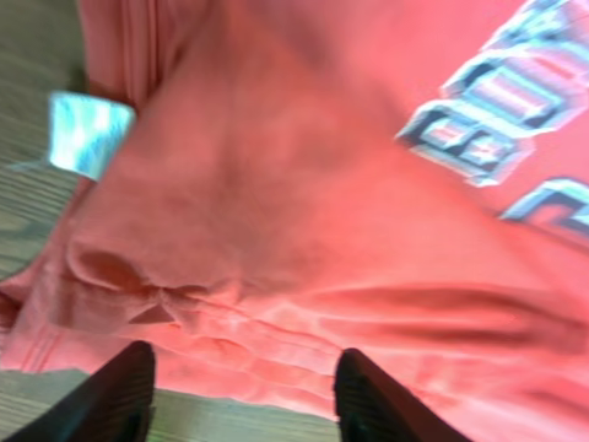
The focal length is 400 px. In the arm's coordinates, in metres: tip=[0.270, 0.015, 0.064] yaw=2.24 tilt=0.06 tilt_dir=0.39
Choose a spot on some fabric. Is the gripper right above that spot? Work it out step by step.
Fabric: pixel (286, 235)
Going straight down, the gripper lands at: (249, 213)
Gap right in the picture ≈ 0.015 m
Gap up in the picture ≈ -0.010 m
Picture right, in the arm's axes = (cos(yaw), sin(yaw)) = (cos(2.24), sin(2.24)) = (-0.620, 0.784)
Picture up, in the arm's axes = (-sin(yaw), cos(yaw)) = (-0.784, -0.620)
Move = gap right * picture right + gap up * picture up = 0.015 * (-0.620, 0.784) + (-0.010) * (-0.784, -0.620) = (-0.001, 0.018) m
Target = tip + move = (0.270, 0.015) + (-0.001, 0.018) = (0.269, 0.033) m
Distance to move = sqrt((-0.001)^2 + 0.018^2) = 0.018 m
Lined up (within 0.02 m)? 0.018 < 0.02, so yes
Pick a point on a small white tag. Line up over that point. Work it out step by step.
Small white tag: pixel (92, 120)
Going straight down, the gripper lands at: (249, 213)
Gap right in the picture ≈ -0.056 m
Gap up in the picture ≈ 0.038 m
Picture right, in the arm's axes = (cos(yaw), sin(yaw)) = (cos(2.24), sin(2.24)) = (-0.620, 0.784)
Picture up, in the arm's axes = (-sin(yaw), cos(yaw)) = (-0.784, -0.620)
Move = gap right * picture right + gap up * picture up = -0.056 * (-0.620, 0.784) + 0.038 * (-0.784, -0.620) = (0.005, -0.067) m
Target = tip + move = (0.270, 0.015) + (0.005, -0.067) = (0.275, -0.052) m
Distance to move = sqrt(0.005^2 + (-0.067)^2) = 0.067 m
Already lined up (within 0.02 m)? 0.067 >= 0.02, so no
